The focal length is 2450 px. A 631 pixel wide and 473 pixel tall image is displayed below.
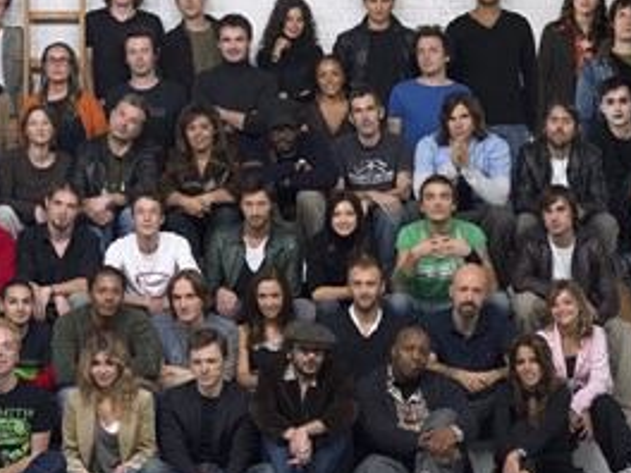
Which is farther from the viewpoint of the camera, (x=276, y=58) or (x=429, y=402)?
(x=276, y=58)

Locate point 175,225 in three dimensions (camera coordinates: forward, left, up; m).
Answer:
(11.35, 0.65, 0.05)

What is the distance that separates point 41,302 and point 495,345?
6.57 feet

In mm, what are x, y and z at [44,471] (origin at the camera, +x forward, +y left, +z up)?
(9997, 1106, -960)

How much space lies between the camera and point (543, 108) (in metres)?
12.8

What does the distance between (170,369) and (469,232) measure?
159 cm

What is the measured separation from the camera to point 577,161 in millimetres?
11608

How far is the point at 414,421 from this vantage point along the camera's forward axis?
402 inches

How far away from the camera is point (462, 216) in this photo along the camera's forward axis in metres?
11.5

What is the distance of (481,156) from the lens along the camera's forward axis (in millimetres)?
11788

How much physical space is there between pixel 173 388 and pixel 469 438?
4.09ft

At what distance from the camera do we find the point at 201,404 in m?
10.2

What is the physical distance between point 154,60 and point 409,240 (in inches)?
75.6

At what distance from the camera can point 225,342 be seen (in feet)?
34.9

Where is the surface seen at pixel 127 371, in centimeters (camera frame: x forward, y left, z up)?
(1007, 77, -55)

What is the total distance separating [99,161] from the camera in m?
11.6

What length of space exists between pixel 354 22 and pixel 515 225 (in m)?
2.43

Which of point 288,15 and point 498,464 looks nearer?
point 498,464

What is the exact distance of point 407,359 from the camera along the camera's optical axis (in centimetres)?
1016

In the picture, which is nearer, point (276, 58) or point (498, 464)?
point (498, 464)

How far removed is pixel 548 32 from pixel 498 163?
1319mm
